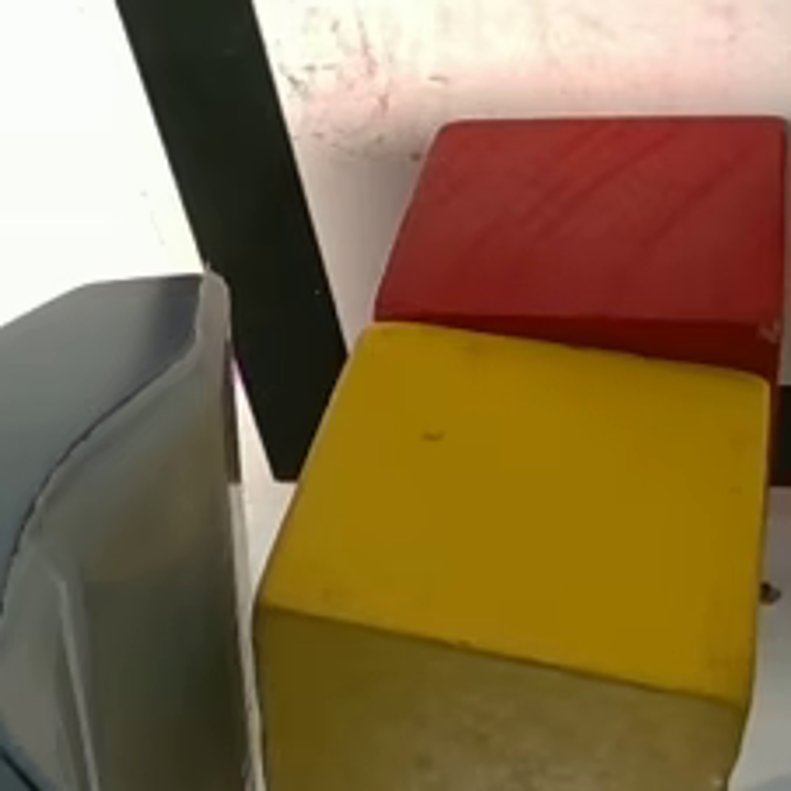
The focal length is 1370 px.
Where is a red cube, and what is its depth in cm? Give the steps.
Location: (600, 236)
Edges: (414, 194), (784, 252)
Apparent span = √((784 - 414)² + (252 - 194)²) = 375 px
Actual span ≈ 4.1 cm
Distance = focal length × actual span / apparent span = 1370 × 4.1 / 375 = 15.0 cm
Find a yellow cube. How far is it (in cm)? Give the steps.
Location: (509, 603)
Edges: (266, 571), (755, 606)
Apparent span = √((755 - 266)² + (606 - 571)²) = 490 px
Actual span ≈ 4.1 cm
Distance = focal length × actual span / apparent span = 1370 × 4.1 / 490 = 11.5 cm
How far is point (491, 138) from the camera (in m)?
0.163
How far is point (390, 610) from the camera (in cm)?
11.6
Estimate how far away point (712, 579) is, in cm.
11.4
